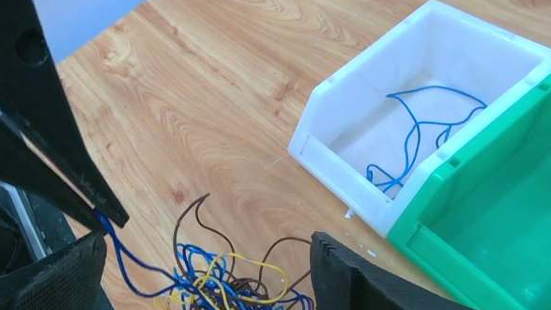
If the photo were flipped vertically, which side would the green bin at (508, 228) be on, left or right? right
If the hand sits mid-frame, which side of it, left or right, has less room to spare because of the green bin at (508, 228)? right
If someone blew on the white plastic bin at (445, 50) from the side facing away from the middle of the photo, which way would it drift in the image, right or left? left
